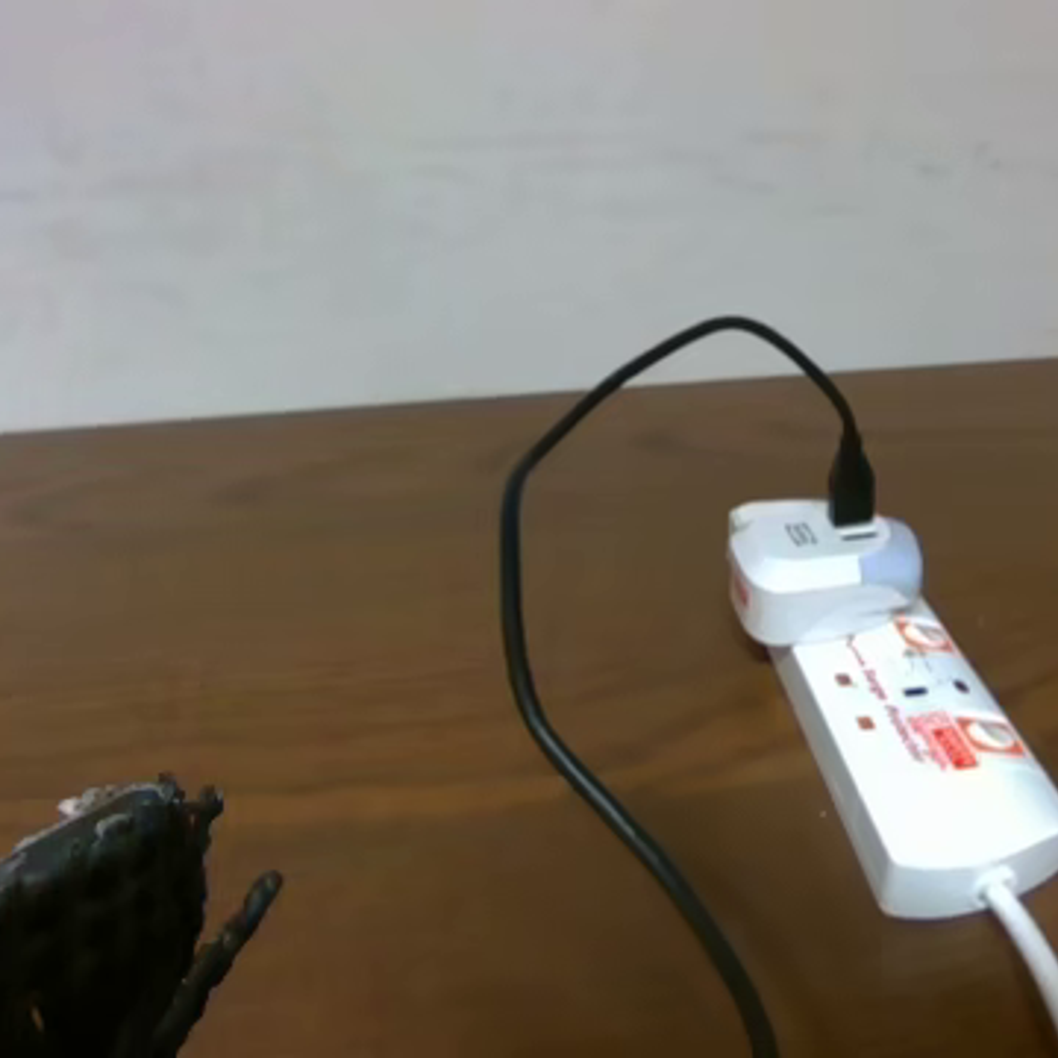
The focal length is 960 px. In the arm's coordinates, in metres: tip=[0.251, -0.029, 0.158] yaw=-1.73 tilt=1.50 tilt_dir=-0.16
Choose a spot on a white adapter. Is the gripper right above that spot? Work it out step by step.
White adapter: at (824, 577)
Spot straight below the gripper: below the picture
Gap right in the picture ~ 0.054 m
Gap up in the picture ~ 0.226 m
Picture right, in the arm's axes = (cos(yaw), sin(yaw)) = (cos(-1.73), sin(-1.73)) = (-0.159, -0.987)
Picture up, in the arm's axes = (-sin(yaw), cos(yaw)) = (0.987, -0.159)
Move = gap right * picture right + gap up * picture up = 0.054 * (-0.159, -0.987) + 0.226 * (0.987, -0.159) = (0.214, -0.089) m
Goal = tip + move = (0.251, -0.029) + (0.214, -0.089) = (0.465, -0.118) m
Distance to move = sqrt(0.214**2 + (-0.089)**2) = 0.232 m
Lined up (within 0.02 m)? 0.232 >= 0.02, so no
